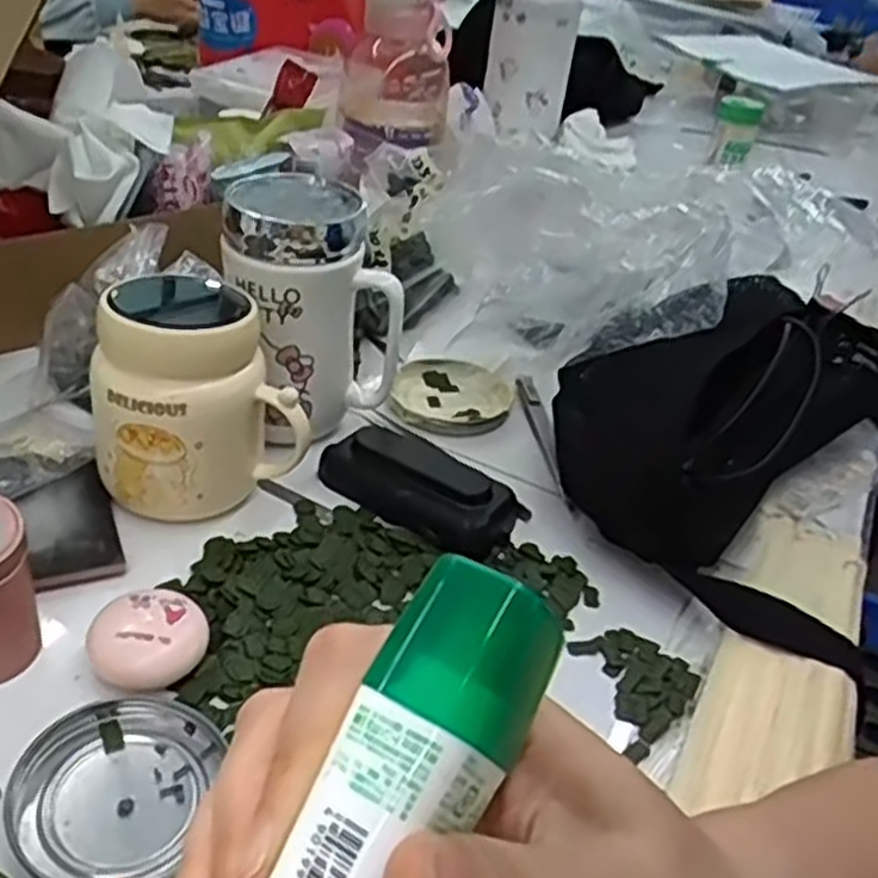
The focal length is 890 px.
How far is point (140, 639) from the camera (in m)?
0.371
